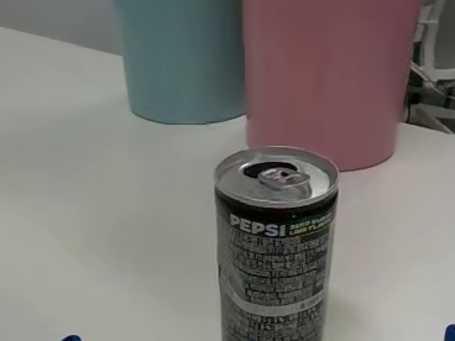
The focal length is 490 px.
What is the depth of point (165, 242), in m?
0.335
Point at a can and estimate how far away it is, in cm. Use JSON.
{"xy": [275, 224], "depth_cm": 18.5}
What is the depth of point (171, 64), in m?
0.488
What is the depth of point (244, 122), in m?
0.528
